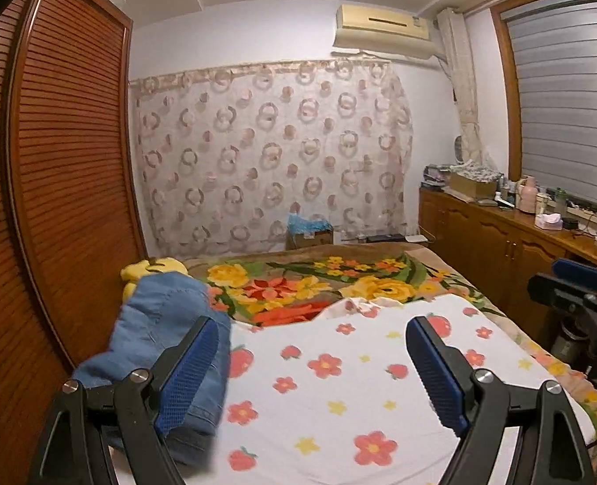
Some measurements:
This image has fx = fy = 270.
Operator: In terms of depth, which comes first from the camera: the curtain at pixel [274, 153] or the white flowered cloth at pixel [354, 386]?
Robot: The white flowered cloth.
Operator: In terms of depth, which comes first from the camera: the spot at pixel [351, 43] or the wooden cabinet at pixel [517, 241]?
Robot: The wooden cabinet at pixel [517, 241].
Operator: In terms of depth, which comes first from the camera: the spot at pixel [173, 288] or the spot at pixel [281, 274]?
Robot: The spot at pixel [173, 288].
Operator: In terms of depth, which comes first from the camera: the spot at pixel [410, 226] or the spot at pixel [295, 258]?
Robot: The spot at pixel [295, 258].
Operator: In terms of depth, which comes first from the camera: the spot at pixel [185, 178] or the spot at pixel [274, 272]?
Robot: The spot at pixel [274, 272].
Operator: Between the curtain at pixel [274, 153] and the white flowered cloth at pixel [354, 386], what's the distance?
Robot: 6.3 ft.
